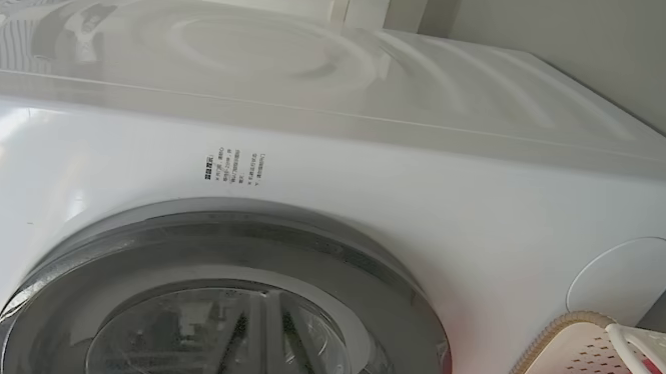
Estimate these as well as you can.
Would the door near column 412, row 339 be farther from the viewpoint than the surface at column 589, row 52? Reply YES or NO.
NO
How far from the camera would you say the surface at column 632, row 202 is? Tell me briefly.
Approximately 47.7 centimetres.
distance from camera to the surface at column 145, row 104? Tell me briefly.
Maybe 37.7 centimetres.
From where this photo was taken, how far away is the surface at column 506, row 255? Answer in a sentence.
It's 48.4 centimetres away.
